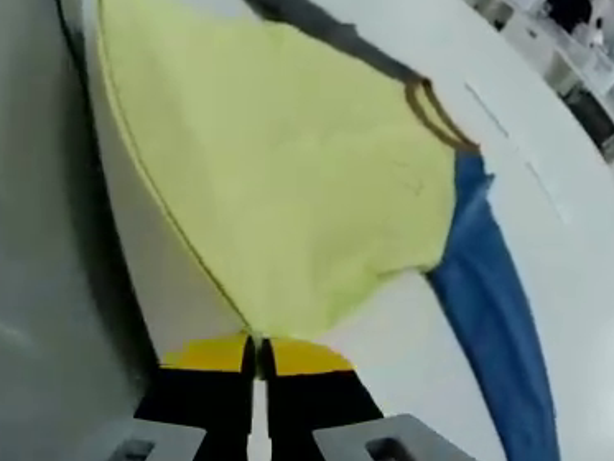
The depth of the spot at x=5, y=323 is 6.1 in.
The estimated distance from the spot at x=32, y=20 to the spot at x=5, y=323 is 14.0 in.
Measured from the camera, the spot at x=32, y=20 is 10.3 in away.
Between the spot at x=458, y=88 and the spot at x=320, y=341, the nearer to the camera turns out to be the spot at x=320, y=341.
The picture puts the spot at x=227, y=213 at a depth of 9.8 in.
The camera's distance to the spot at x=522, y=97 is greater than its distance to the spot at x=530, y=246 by 10.4 in.
